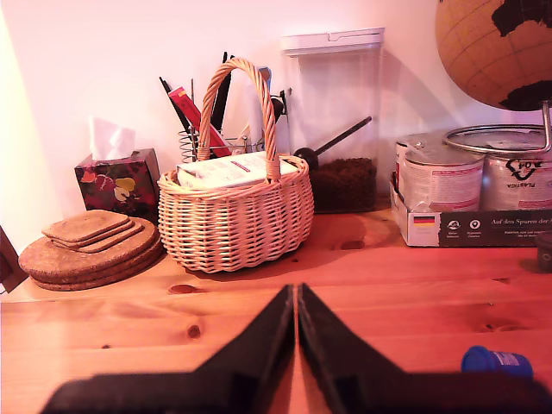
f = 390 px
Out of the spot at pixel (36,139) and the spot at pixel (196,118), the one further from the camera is the spot at pixel (36,139).
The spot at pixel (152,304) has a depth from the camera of 46.8 cm.
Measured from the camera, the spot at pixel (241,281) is 49.6 cm away.
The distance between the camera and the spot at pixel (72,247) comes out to 53.6 cm.
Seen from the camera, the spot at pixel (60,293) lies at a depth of 51.6 cm.
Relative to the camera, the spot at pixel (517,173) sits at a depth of 49.2 cm.
